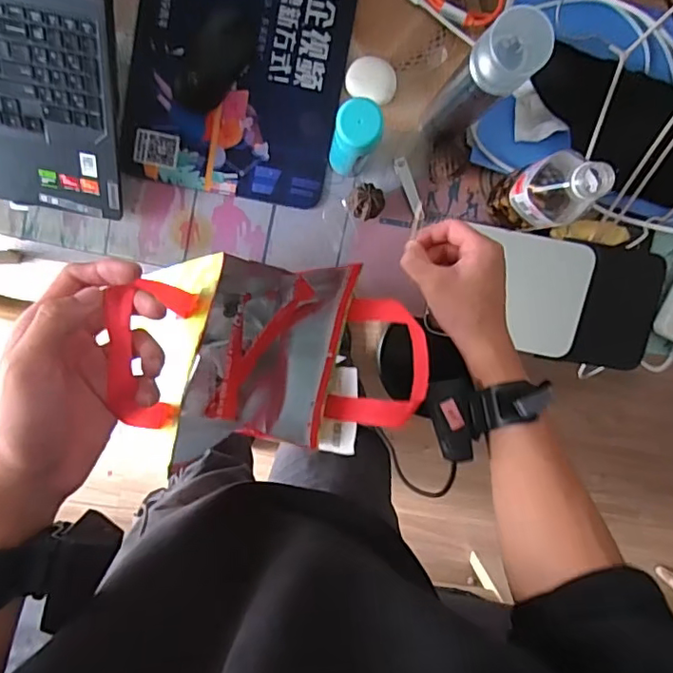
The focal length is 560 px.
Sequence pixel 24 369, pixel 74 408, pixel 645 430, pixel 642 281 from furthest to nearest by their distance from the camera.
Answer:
pixel 645 430 > pixel 642 281 > pixel 74 408 > pixel 24 369

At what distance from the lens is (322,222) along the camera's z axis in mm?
692

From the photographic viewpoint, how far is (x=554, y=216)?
0.60 m

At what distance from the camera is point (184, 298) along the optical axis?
476 millimetres

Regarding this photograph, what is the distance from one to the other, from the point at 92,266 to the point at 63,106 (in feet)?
1.05

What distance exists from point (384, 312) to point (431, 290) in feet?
0.16

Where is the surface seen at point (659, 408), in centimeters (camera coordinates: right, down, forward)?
(90.2, 20.1, 155.6)

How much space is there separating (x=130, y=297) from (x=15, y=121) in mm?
359

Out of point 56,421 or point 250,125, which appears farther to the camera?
point 250,125

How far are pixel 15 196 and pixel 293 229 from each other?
321 millimetres

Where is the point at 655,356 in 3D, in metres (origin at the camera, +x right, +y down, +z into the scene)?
(0.428, 0.027, 0.748)

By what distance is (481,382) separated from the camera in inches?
18.79

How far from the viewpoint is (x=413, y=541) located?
5.095 ft

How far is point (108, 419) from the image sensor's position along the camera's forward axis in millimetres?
372

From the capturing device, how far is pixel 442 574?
1504mm

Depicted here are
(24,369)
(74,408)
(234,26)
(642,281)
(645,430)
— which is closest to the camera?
(24,369)

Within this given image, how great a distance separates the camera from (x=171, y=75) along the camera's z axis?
650 millimetres

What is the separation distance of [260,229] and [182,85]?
0.19 m

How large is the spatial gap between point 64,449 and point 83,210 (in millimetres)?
411

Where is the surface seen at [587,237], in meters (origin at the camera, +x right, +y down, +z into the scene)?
(0.312, -0.123, 0.691)

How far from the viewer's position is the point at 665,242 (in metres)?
0.72

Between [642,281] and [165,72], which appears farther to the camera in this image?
[642,281]

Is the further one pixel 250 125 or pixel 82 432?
pixel 250 125
